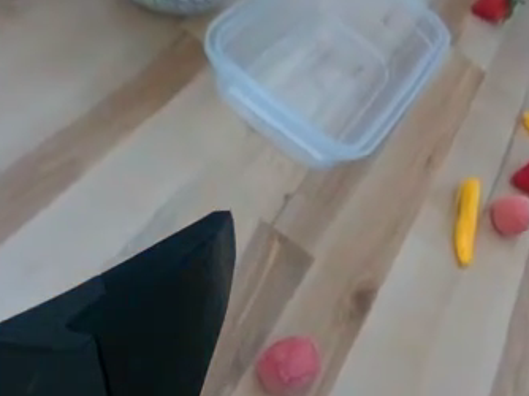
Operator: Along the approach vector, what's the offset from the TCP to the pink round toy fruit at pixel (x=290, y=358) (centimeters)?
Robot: 10.1 centimeters along the approach axis.
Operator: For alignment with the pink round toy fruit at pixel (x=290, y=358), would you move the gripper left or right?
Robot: The pink round toy fruit at pixel (x=290, y=358)? left.
